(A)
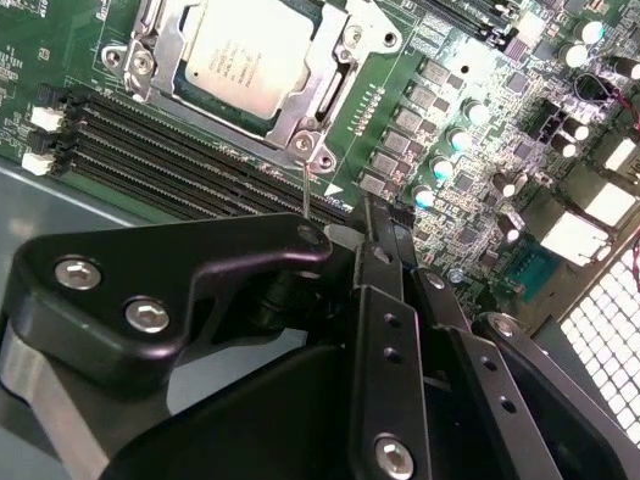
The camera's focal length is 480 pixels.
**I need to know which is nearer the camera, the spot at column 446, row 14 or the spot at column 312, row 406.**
The spot at column 312, row 406.

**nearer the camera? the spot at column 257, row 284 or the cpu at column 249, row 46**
The spot at column 257, row 284.

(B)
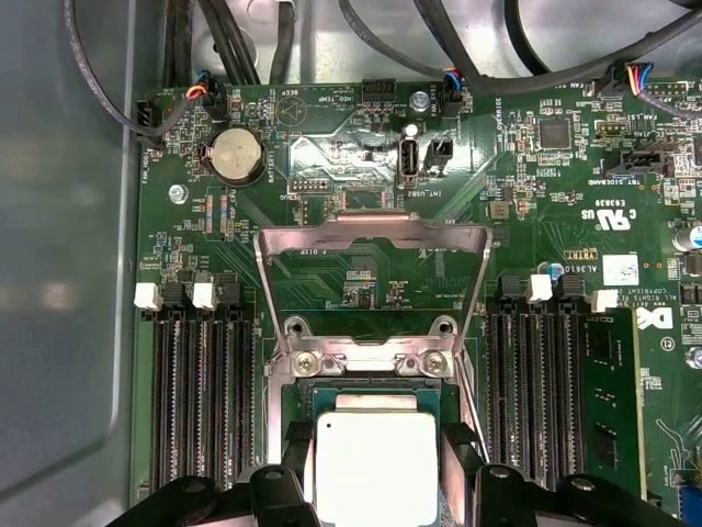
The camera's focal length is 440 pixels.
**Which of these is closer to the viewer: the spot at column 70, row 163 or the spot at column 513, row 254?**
The spot at column 70, row 163.

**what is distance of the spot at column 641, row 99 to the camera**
5.9 in.

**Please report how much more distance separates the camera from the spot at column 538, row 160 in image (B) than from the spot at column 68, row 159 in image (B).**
1.3 in.

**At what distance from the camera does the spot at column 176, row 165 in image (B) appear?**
6.7 in.

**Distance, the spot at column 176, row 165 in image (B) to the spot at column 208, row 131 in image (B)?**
0.7 in.

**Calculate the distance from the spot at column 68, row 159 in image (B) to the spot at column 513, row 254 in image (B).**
6.1 in.

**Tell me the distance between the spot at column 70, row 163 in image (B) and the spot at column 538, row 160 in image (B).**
6.4 in.

